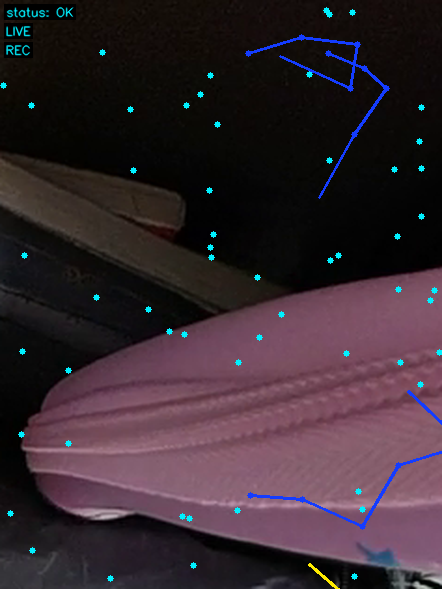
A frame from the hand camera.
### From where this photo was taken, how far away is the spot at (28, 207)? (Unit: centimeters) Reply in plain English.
17.4 cm or so.

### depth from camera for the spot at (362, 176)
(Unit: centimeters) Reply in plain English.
I'd estimate 21.9 cm.

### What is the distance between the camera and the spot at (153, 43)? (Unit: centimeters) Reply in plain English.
Maybe 18.3 cm.

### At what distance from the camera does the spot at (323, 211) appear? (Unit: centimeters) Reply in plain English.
23.3 cm, roughly.

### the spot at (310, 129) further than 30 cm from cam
No

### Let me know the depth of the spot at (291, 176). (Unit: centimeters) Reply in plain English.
Around 22.1 cm.

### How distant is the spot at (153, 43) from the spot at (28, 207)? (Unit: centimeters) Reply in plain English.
About 6.0 cm, straight-line.

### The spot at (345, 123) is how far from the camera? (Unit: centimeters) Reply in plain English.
Somewhere near 20.3 cm.

